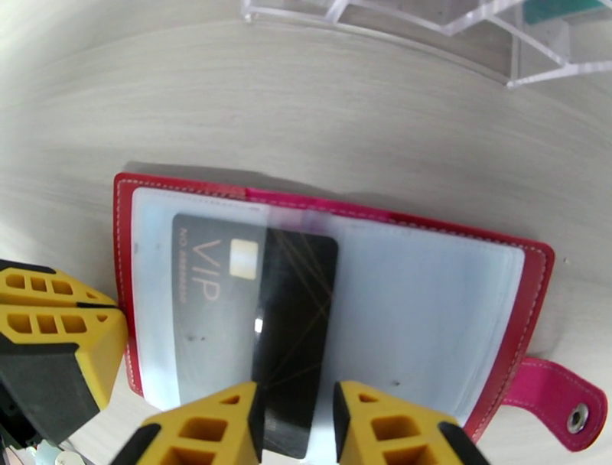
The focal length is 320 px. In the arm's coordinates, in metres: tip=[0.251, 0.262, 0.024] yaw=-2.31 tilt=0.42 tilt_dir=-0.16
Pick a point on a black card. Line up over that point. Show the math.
Black card: pixel (294, 306)
Where the gripper would land: (314, 389)
Gap right in the image: about -0.006 m
Gap up in the image: about 0.028 m
Image right, in the arm's axes = (cos(yaw), sin(yaw)) = (cos(-2.31), sin(-2.31)) = (-0.674, -0.739)
Image up, in the arm's axes = (-sin(yaw), cos(yaw)) = (0.739, -0.674)
Move = gap right * image right + gap up * image up = -0.006 * (-0.674, -0.739) + 0.028 * (0.739, -0.674) = (0.025, -0.014) m
New position = tip + move = (0.251, 0.262) + (0.025, -0.014) = (0.276, 0.248) m
Length of the move = sqrt(0.025^2 + (-0.014)^2) = 0.029 m
Lined up before the move (within 0.02 m)? 0.029 >= 0.02, so no
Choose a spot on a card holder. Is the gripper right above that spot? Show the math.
Card holder: pixel (533, 306)
Where the gripper would land: (314, 389)
Gap right in the image: about 0.069 m
Gap up in the image: about 0.029 m
Image right, in the arm's axes = (cos(yaw), sin(yaw)) = (cos(-2.31), sin(-2.31)) = (-0.674, -0.739)
Image up, in the arm's axes = (-sin(yaw), cos(yaw)) = (0.739, -0.674)
Move = gap right * image right + gap up * image up = 0.069 * (-0.674, -0.739) + 0.029 * (0.739, -0.674) = (-0.025, -0.071) m
New position = tip + move = (0.251, 0.262) + (-0.025, -0.071) = (0.226, 0.191) m
Length of the move = sqrt((-0.025)^2 + (-0.071)^2) = 0.075 m
Lined up (within 0.02 m)? 0.075 >= 0.02, so no
